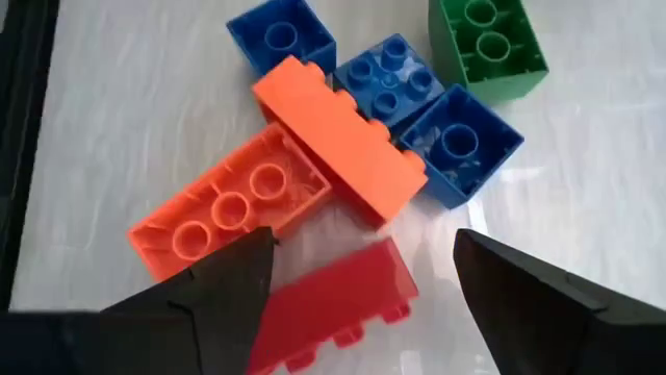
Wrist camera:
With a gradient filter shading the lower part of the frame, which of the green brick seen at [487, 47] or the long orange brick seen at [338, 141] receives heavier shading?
the long orange brick
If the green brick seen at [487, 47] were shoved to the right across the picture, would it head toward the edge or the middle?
the edge
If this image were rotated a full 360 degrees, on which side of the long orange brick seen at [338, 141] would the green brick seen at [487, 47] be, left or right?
right
